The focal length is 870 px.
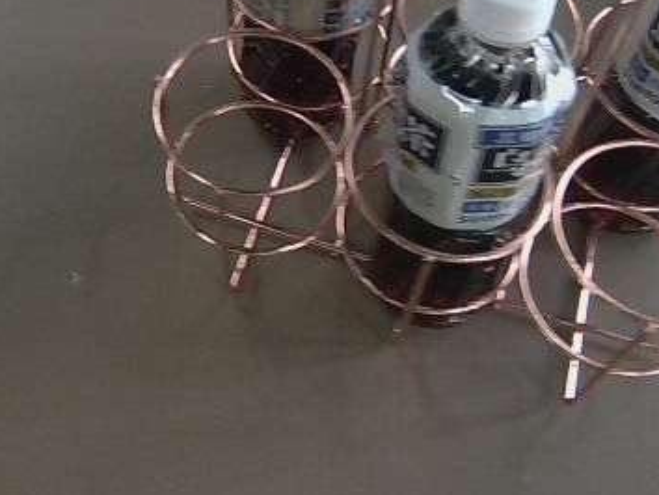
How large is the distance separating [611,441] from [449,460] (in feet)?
0.268

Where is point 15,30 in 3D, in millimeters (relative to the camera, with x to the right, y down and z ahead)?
(-194, -134, 520)

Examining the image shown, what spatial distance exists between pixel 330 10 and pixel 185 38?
17.1 cm

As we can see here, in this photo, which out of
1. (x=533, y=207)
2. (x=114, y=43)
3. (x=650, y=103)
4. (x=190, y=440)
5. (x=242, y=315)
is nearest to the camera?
(x=533, y=207)

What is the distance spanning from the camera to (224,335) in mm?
449

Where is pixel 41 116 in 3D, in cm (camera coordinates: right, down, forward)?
(-16.9, -7.7, 49.7)

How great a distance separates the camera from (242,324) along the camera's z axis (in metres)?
0.452

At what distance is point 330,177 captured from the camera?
0.493 meters

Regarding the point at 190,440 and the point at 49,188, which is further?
the point at 49,188

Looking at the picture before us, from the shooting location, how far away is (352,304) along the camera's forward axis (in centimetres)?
46.2

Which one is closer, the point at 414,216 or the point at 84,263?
the point at 414,216

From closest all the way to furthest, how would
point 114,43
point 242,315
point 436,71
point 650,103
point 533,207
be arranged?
point 436,71
point 533,207
point 650,103
point 242,315
point 114,43

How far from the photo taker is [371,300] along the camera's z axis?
46.3 centimetres

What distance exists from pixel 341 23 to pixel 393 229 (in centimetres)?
9.8

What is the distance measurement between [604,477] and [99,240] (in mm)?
283

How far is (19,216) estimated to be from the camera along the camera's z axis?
0.469 m

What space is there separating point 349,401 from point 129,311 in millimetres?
122

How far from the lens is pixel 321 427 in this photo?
1.423 ft

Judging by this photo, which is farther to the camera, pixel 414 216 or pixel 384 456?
pixel 384 456

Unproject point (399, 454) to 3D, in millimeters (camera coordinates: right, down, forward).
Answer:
(33, 100, 430)

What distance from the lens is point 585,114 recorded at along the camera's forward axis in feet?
1.352

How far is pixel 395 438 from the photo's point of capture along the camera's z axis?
434mm

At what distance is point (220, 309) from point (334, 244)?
2.77 inches
